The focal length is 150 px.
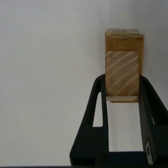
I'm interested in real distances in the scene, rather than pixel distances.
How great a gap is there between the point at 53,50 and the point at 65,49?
1.5 cm

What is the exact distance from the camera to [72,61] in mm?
179

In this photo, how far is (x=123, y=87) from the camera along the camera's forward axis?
9.5cm

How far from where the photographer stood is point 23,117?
0.248 metres

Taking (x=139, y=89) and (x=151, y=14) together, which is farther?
(x=151, y=14)

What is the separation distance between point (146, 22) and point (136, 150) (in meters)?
0.185

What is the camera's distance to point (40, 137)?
10.28 inches

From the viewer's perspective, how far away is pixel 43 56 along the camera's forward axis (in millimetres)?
187

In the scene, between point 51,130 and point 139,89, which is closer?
point 139,89

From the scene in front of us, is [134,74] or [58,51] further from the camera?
[58,51]

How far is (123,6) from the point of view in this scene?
0.450 ft

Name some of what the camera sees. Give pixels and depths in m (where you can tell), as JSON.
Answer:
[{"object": "arched building block", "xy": [122, 30]}, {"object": "small tan triangular building block", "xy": [122, 72], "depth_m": 0.096}, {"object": "flat rectangular building block", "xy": [124, 42], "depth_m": 0.096}]

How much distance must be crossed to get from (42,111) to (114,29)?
15.6cm

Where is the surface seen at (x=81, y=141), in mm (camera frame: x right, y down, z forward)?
(-1, 25, 68)

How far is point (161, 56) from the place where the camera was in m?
0.147

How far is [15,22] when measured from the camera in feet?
0.582

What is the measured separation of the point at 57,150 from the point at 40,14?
0.687 ft

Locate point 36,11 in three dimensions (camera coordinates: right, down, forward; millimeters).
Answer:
(-47, -74, 165)
